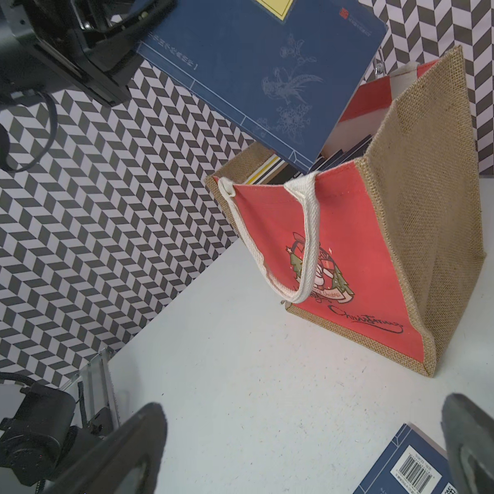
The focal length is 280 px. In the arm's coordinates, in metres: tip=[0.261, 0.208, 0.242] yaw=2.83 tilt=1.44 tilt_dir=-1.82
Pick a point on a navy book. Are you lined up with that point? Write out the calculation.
Navy book: pixel (272, 60)
Spot straight below the gripper: below the image
Offset right in the image ≈ 0.028 m
Offset up in the image ≈ 0.229 m
Image right, in the arm's axes = (cos(yaw), sin(yaw)) = (cos(2.83), sin(2.83)) = (-0.952, 0.307)
Image up, in the arm's axes = (-sin(yaw), cos(yaw)) = (-0.307, -0.952)
Move = offset right × image right + offset up × image up = 0.028 × (-0.952, 0.307) + 0.229 × (-0.307, -0.952) = (-0.097, -0.209) m
Target = tip + move = (0.261, 0.208) + (-0.097, -0.209) = (0.164, -0.001) m
Distance to move = √((-0.097)² + (-0.209)²) = 0.230 m
Lined up (within 0.02 m)? 0.230 ≥ 0.02, so no
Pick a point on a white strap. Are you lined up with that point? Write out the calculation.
White strap: pixel (300, 186)
Spot straight below the gripper: below the image
Offset right in the image ≈ 0.020 m
Offset up in the image ≈ 0.147 m
Image right, in the arm's axes = (cos(yaw), sin(yaw)) = (cos(2.83), sin(2.83)) = (-0.952, 0.307)
Image up, in the arm's axes = (-sin(yaw), cos(yaw)) = (-0.307, -0.952)
Move = offset right × image right + offset up × image up = 0.020 × (-0.952, 0.307) + 0.147 × (-0.307, -0.952) = (-0.064, -0.134) m
Target = tip + move = (0.261, 0.208) + (-0.064, -0.134) = (0.197, 0.074) m
Distance to move = √((-0.064)² + (-0.134)²) = 0.148 m
Lined up (within 0.02 m)? 0.148 ≥ 0.02, so no
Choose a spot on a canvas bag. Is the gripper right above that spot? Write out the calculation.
Canvas bag: pixel (382, 217)
Spot straight below the gripper: below the image
Offset right in the image ≈ 0.067 m
Offset up in the image ≈ 0.127 m
Image right, in the arm's axes = (cos(yaw), sin(yaw)) = (cos(2.83), sin(2.83)) = (-0.952, 0.307)
Image up, in the arm's axes = (-sin(yaw), cos(yaw)) = (-0.307, -0.952)
Move = offset right × image right + offset up × image up = 0.067 × (-0.952, 0.307) + 0.127 × (-0.307, -0.952) = (-0.103, -0.100) m
Target = tip + move = (0.261, 0.208) + (-0.103, -0.100) = (0.158, 0.108) m
Distance to move = √((-0.103)² + (-0.100)²) = 0.144 m
Lined up (within 0.02 m)? 0.144 ≥ 0.02, so no
